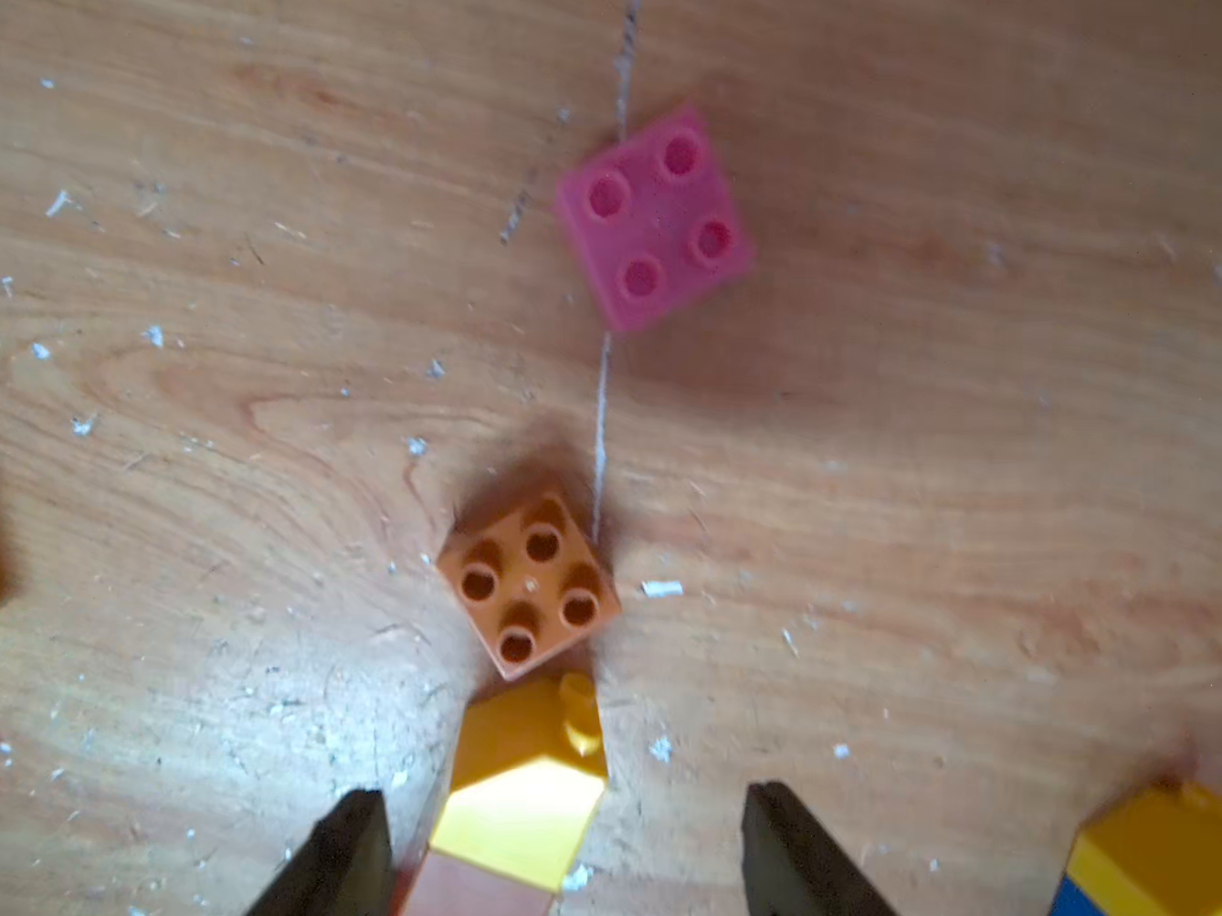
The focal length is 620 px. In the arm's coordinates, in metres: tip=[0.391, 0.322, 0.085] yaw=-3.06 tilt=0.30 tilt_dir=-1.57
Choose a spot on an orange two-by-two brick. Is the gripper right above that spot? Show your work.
Orange two-by-two brick: pixel (527, 587)
Going straight down, the gripper lands at: (562, 629)
Offset right in the picture ~ -0.009 m
Offset up in the picture ~ 0.018 m
Picture right, in the arm's axes = (cos(yaw), sin(yaw)) = (cos(-3.06), sin(-3.06)) = (-0.997, -0.082)
Picture up, in the arm's axes = (-sin(yaw), cos(yaw)) = (0.082, -0.997)
Move = offset right * picture right + offset up * picture up = -0.009 * (-0.997, -0.082) + 0.018 * (0.082, -0.997) = (0.010, -0.017) m
New position = tip + move = (0.391, 0.322) + (0.010, -0.017) = (0.401, 0.305) m
Distance to move = sqrt(0.010**2 + (-0.017)**2) = 0.01972 m
Lined up (within 0.02 m)? 0.01972 < 0.02, so yes
